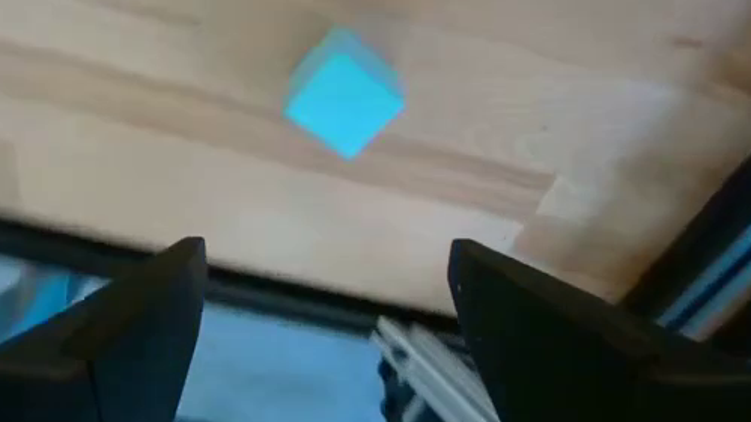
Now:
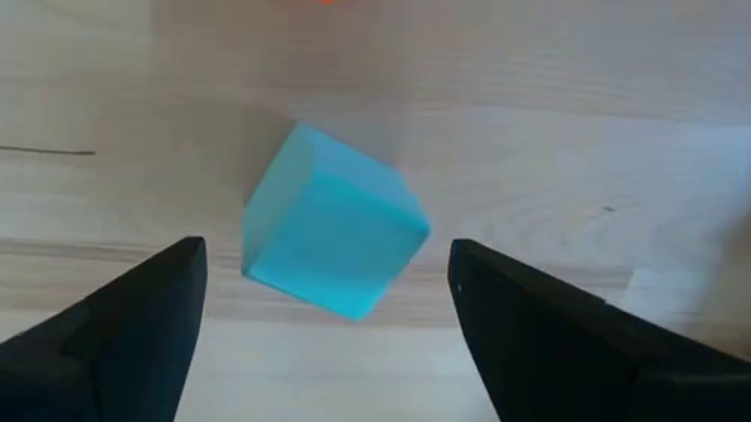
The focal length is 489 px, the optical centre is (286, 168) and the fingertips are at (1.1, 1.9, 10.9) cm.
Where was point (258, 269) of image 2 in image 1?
[289, 111]
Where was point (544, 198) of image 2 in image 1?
[497, 111]
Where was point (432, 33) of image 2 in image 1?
out of view
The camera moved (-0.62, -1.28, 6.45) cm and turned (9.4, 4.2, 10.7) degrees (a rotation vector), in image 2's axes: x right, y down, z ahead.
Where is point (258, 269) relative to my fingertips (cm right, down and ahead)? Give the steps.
In image 1: (289, 111)
Lens distortion: small
Corrected for the turn = (289, 111) rotated by (-9.4, -4.2, -10.7) degrees = (250, 195)
Disparity in y = 195 - 269 = -74 px
Pixels from centre = 195 - 168 = 27 px
Depth = (focal length * move down - pixels from centre * move ahead) / disparity = (489 * (-1.28) - 27 * 6.45) / (-74) = (-625.92 - 174.15) / (-74) = -800.07 / (-74) = 10.8 cm
Right of the camera = (x - centre x) * depth / focal length = (258 - 286) * 10.8 / 489 = -0.6 cm
Down from the camera = (y - centre y) * depth / focal length = (269 - 168) * 10.8 / 489 = 2.2 cm
Offset = (right, down, depth) - fingertips = (-0.6, 2.2, 10.8) - (1.1, 1.9, 10.9) = (-1.7, 0.3, -0.1) cm
Between the fingers? yes
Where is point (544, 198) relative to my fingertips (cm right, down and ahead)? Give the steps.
In image 1: (497, 111)
Lens distortion: small
Corrected for the turn = (497, 111) rotated by (-9.4, -4.2, -10.7) degrees = (447, 158)
Disparity in x = 447 - 544 = -97 px
Pixels from centre = 447 - 286 = 161 px
Depth = (focal length * move right - pixels from centre * move ahead) / disparity = (489 * (-0.62) - 161 * 6.45) / (-97) = (-303.18 - 1038.45) / (-97) = -1341.63 / (-97) = 13.8 cm
Right of the camera = (x - centre x) * depth / focal length = (544 - 286) * 13.8 / 489 = 7.3 cm
Down from the camera = (y - centre y) * depth / focal length = (198 - 168) * 13.8 / 489 = 0.8 cm
Offset = (right, down, depth) - fingertips = (7.3, 0.8, 13.8) - (1.1, 1.9, 10.9) = (6.2, -1.1, 2.9) cm
Between the fingers? no
